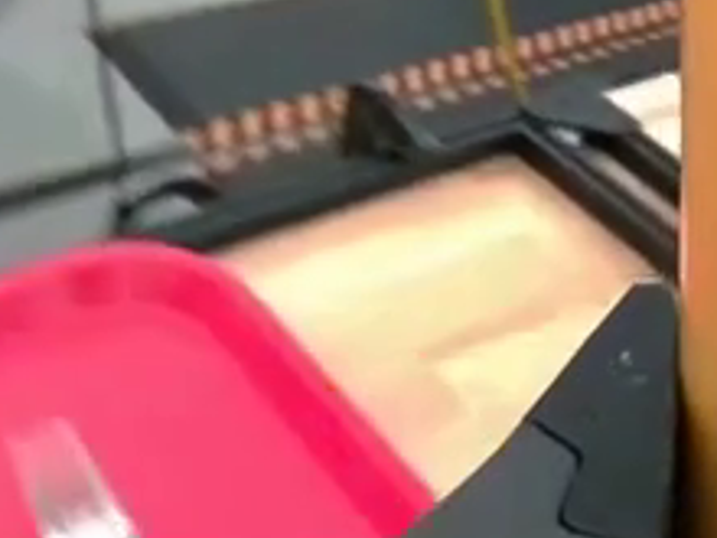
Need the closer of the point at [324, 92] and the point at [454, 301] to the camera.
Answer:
the point at [454, 301]
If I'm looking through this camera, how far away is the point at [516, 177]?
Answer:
659 mm
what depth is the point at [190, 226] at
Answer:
582 mm
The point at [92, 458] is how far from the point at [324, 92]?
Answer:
1722 mm
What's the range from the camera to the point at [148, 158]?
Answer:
1958 mm
